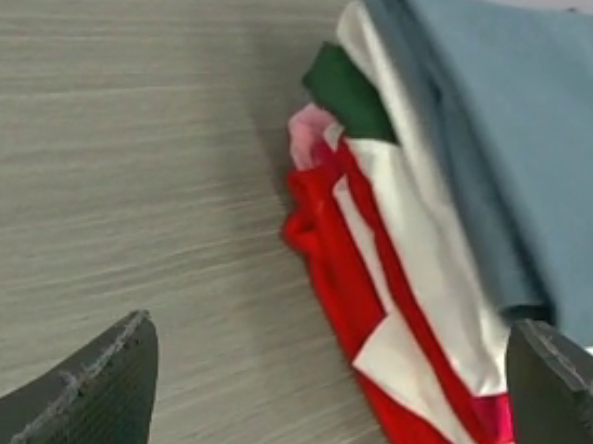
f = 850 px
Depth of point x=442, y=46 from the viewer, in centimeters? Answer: Around 40.3 centimeters.
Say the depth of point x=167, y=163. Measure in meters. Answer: It's about 0.461 meters away.
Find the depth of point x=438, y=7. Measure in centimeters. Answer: The depth is 42.1 centimeters.
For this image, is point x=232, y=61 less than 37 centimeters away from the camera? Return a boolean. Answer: False
